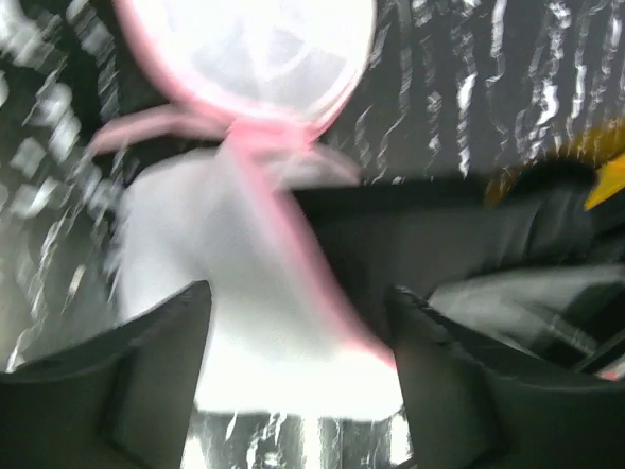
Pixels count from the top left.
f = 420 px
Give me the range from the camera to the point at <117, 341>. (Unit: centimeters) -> 8.8 centimeters
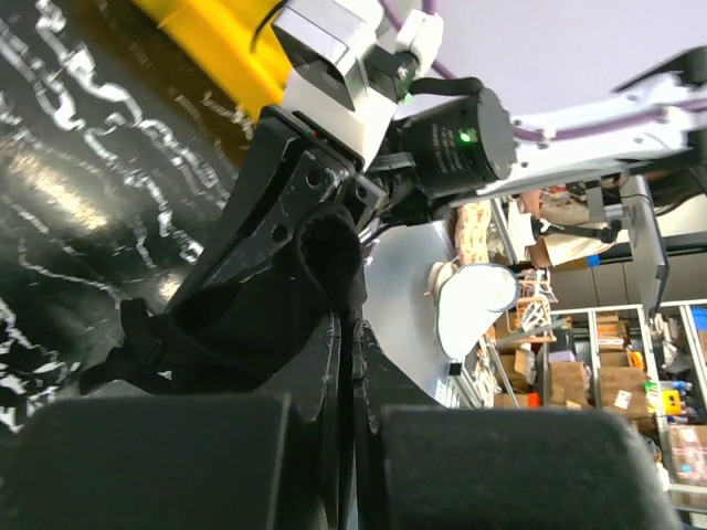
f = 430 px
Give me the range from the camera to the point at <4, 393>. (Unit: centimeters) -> 25.4 centimeters
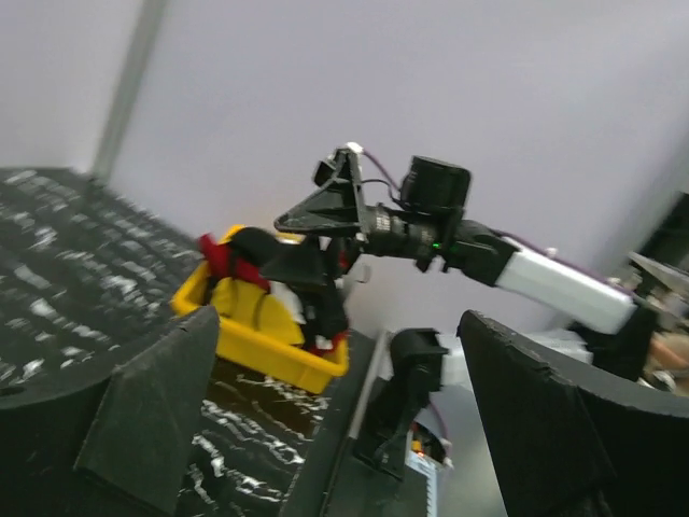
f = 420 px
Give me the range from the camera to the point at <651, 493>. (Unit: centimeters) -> 6.0 centimeters
